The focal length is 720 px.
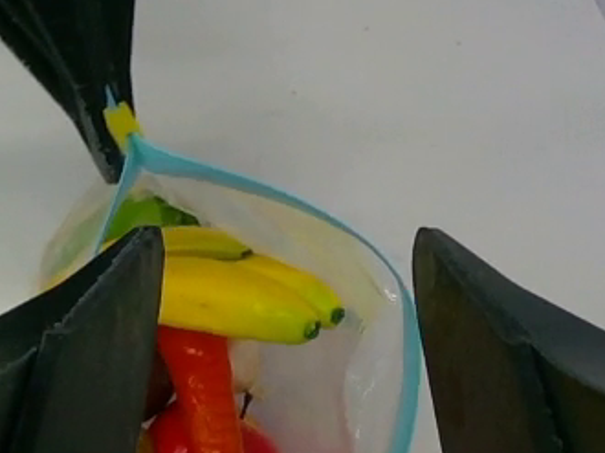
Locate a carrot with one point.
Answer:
[213,417]

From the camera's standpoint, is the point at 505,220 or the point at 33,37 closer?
the point at 33,37

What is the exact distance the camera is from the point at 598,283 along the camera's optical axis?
597 millimetres

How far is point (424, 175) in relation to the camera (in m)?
0.596

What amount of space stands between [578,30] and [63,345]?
0.734 metres

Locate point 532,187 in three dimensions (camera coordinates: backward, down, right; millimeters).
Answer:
(-620, -34, 198)

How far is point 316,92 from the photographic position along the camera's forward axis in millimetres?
603

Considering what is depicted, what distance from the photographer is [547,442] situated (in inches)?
2.93

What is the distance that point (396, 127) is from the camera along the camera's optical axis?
1.998ft

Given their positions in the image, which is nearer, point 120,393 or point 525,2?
point 120,393

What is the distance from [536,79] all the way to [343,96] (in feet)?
0.658

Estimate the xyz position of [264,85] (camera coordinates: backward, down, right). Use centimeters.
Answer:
(-59.2, -11.8, -3.1)

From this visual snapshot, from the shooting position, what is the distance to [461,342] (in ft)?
0.361

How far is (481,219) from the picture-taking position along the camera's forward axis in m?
0.594

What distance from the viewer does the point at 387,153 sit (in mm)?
596

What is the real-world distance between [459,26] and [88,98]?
20.35 inches

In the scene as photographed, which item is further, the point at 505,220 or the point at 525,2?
the point at 525,2

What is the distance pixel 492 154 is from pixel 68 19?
470 mm
